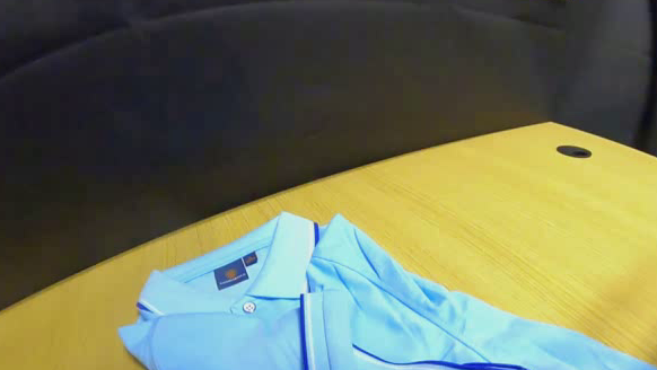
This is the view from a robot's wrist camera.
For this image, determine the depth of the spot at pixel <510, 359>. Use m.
~0.149 m
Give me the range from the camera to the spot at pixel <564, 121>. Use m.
~0.556 m
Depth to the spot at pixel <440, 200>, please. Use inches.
~14.1 in
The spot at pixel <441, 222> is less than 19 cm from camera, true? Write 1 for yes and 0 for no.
0
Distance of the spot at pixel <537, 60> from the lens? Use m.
~0.464 m
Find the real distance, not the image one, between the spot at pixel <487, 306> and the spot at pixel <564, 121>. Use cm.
~54.3 cm
